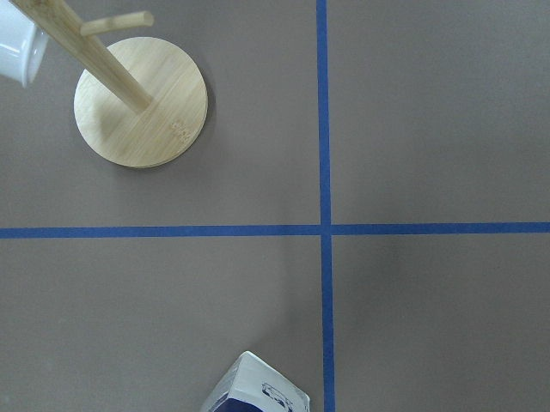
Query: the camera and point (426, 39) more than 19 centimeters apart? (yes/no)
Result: yes
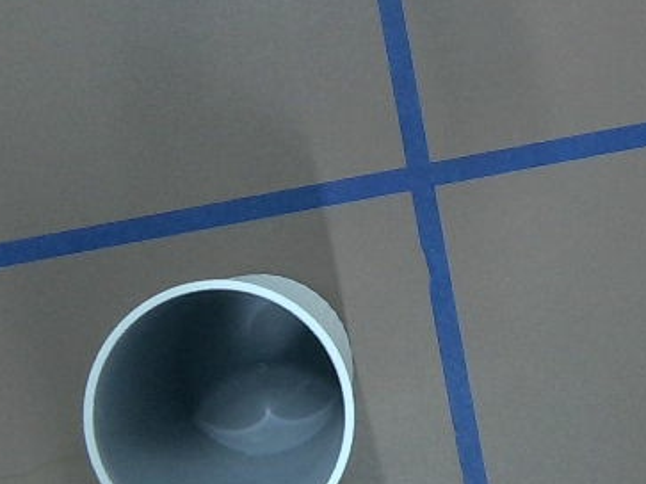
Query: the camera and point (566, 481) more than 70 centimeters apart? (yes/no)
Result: no
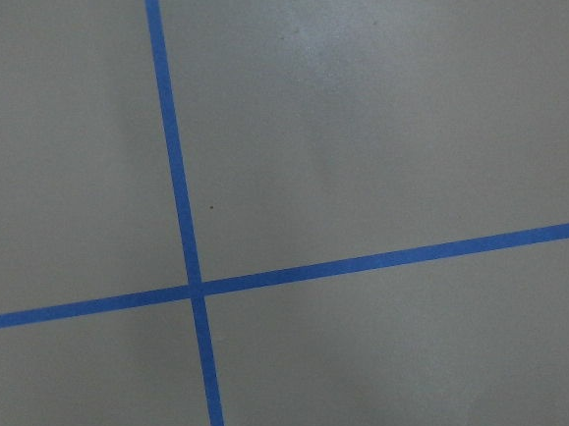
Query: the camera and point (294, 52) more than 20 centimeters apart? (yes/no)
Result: yes
